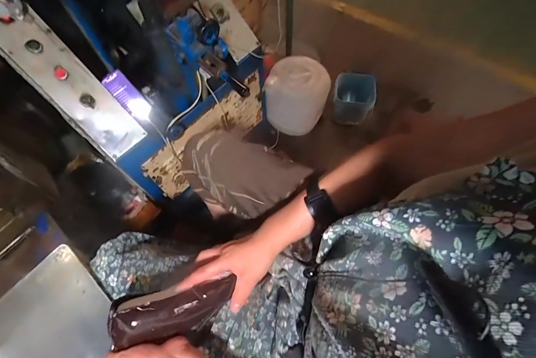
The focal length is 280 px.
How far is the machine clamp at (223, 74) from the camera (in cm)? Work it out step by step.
Endpoints: (201, 56), (249, 92)
True span: about 14.3 cm
Span in the image = sqrt((249 - 201)^2 + (92 - 56)^2) = 60 px
Depth = focal length * true span / span in the image = 280 * 14.3 / 60 = 66.7 cm
